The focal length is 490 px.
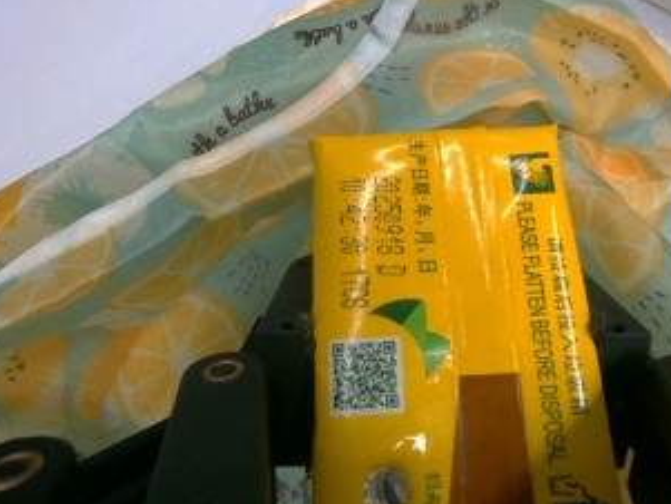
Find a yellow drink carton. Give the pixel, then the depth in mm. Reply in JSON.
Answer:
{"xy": [451, 326], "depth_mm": 72}

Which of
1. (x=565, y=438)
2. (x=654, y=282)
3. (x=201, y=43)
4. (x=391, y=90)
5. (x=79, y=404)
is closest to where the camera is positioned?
(x=565, y=438)

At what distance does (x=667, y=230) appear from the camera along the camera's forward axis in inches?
5.63

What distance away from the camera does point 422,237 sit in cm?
7.8

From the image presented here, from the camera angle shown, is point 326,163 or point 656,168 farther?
point 656,168

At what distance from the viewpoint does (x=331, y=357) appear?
0.07 meters

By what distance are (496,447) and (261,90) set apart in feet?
0.34

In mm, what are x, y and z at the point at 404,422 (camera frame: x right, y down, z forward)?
(10, 24, 68)

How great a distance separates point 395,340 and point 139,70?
7.63 inches

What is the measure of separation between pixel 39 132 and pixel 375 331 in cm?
19.8

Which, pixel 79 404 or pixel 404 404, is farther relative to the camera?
pixel 79 404

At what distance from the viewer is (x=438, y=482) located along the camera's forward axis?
2.55 inches

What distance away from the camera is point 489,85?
0.414 feet

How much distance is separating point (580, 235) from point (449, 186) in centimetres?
5.9

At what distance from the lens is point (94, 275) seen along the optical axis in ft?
0.39

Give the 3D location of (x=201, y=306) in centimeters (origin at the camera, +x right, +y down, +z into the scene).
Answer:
(-4.7, 2.0, 18.0)

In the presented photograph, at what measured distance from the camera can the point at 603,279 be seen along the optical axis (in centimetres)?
11.4

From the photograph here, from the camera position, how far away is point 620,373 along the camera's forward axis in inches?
2.79
